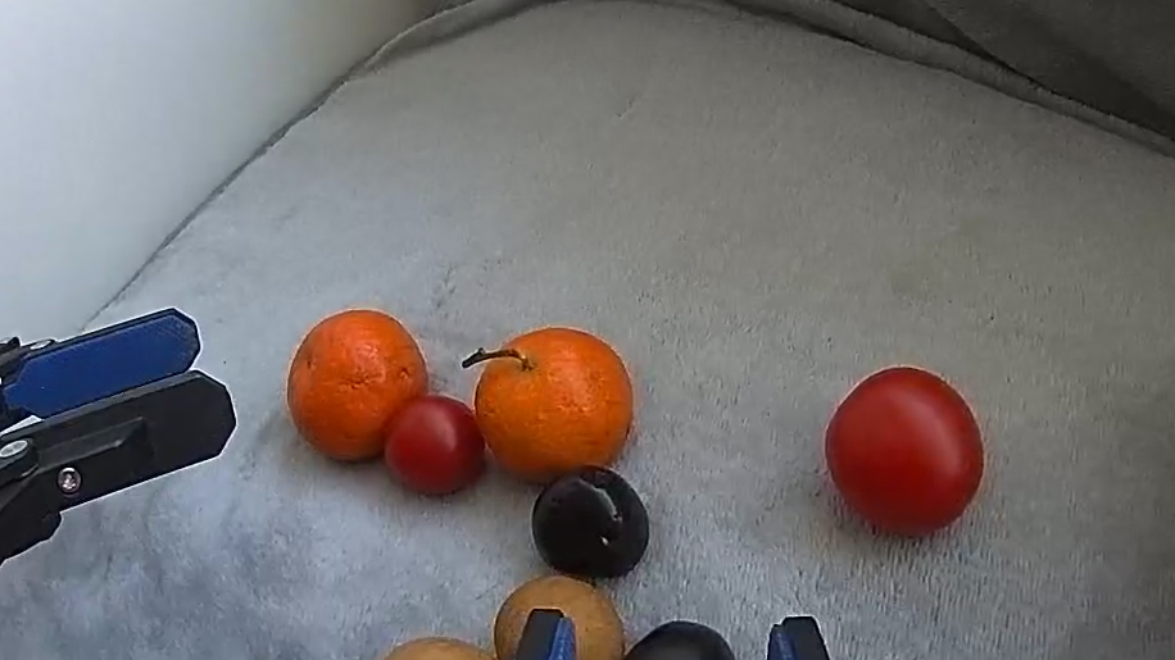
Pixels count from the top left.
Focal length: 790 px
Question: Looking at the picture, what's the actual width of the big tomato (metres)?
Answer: 0.033 m.

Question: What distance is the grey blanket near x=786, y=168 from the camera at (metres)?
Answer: 0.229 m.

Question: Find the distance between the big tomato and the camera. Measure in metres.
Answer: 0.143 m.

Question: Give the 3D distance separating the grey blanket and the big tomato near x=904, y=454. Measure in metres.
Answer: 0.121 m.

